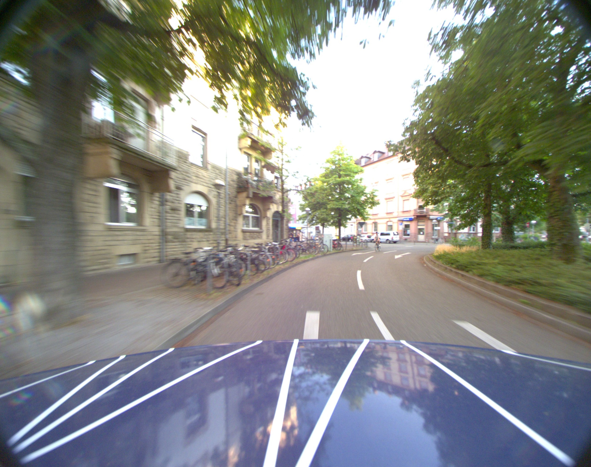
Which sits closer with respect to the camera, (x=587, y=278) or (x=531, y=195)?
(x=587, y=278)

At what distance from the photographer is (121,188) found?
8.56 metres

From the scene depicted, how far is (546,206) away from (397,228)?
1277 inches

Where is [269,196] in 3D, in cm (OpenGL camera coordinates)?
(-208, 299, -1591)

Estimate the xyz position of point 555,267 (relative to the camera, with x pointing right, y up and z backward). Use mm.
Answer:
(7051, -869, -5654)

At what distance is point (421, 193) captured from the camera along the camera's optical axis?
14.0m

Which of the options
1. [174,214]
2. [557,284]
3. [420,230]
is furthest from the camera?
[420,230]

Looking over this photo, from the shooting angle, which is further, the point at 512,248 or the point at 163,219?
the point at 512,248

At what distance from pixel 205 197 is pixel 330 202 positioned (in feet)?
45.7

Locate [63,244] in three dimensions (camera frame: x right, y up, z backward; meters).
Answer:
(-3.72, -0.14, -3.30)

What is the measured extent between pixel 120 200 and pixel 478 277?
12.7m

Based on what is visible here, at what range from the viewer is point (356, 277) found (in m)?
7.75

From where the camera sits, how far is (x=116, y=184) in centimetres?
835

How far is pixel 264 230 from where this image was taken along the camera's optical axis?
16.9 metres

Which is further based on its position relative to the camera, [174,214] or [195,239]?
[195,239]

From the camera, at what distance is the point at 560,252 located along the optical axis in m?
6.37

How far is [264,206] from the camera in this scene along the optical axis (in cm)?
1676

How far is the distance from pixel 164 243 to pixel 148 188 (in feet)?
8.16

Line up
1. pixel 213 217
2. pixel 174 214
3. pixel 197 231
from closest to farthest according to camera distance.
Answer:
1. pixel 174 214
2. pixel 197 231
3. pixel 213 217

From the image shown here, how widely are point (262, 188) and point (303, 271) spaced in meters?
8.71

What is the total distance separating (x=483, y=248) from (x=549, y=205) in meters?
6.13

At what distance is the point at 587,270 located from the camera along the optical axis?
5.79 meters

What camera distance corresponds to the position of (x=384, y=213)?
39832 millimetres
